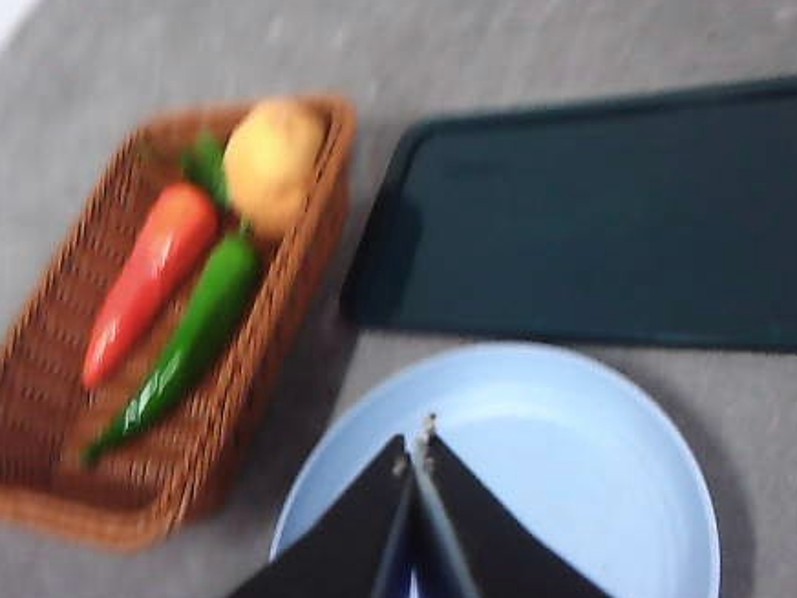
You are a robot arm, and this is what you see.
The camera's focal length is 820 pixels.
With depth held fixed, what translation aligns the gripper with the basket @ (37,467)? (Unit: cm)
Left by 21.1 centimetres, down by 18.5 centimetres
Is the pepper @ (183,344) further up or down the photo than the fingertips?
Up
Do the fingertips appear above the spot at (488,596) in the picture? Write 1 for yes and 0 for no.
1
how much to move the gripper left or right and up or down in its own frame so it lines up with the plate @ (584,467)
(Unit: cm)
Right by 7.7 centimetres, down by 13.4 centimetres
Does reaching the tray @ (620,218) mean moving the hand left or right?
Right
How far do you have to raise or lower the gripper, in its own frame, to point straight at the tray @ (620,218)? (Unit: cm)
Down by 4.5 centimetres
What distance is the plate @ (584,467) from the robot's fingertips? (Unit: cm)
Approx. 25.6 centimetres
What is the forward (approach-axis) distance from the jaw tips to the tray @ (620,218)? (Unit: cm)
Approx. 30.0 centimetres
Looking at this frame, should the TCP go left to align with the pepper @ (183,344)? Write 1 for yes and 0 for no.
1
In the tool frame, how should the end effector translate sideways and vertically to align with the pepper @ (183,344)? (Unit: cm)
Left by 12.9 centimetres, down by 11.9 centimetres
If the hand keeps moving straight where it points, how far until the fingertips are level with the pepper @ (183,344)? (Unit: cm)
Approx. 30.6 centimetres
